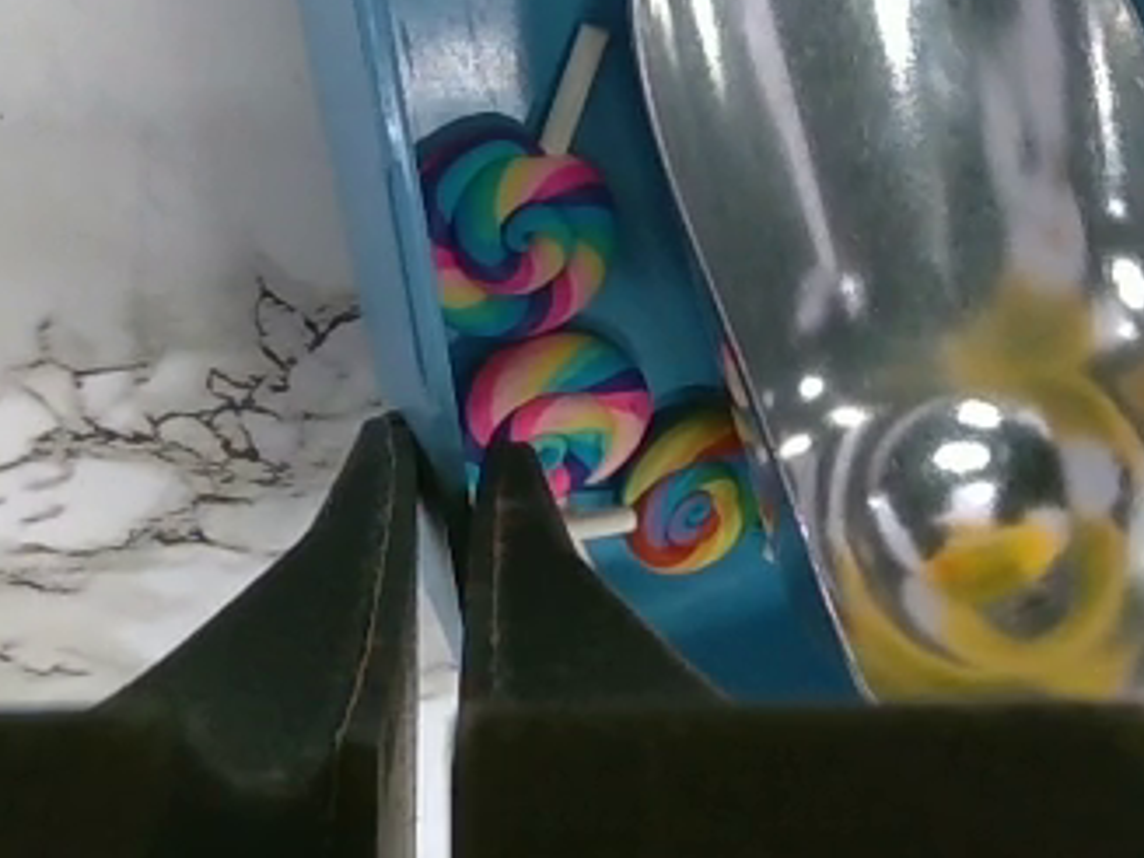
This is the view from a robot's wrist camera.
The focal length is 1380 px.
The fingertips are one inch off the table.
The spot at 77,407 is zero inches above the table.
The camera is six inches above the table.
